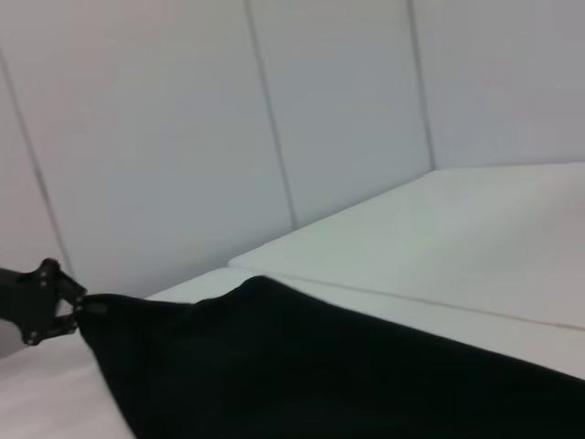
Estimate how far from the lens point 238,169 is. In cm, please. 100.4
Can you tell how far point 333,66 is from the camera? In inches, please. 43.4
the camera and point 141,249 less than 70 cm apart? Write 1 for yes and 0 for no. 0
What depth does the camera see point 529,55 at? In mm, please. 1029
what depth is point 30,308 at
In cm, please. 62.5
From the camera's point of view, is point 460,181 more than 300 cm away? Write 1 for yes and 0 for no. 0
